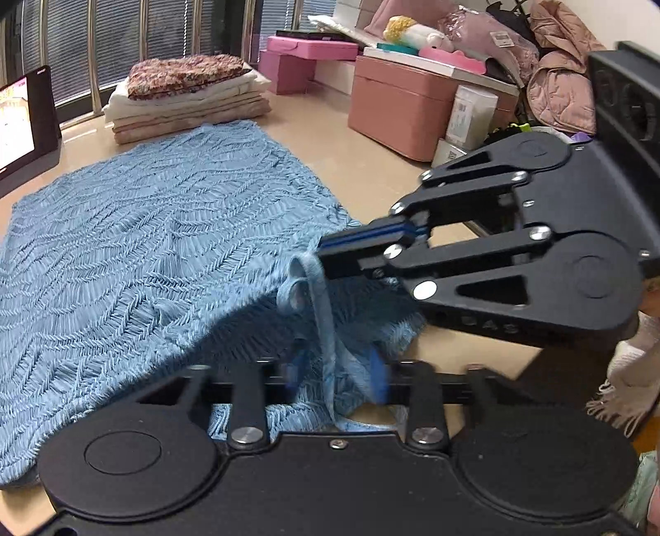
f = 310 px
### Please tell me the depth of the spot at (x=453, y=30) as seen from the camera.
18 inches.

### Please tell me the depth of the spot at (x=456, y=92) as seen from the camera.
13 inches.

### Please tell me the depth of the spot at (x=381, y=98) as seen from the camera.
16 inches.

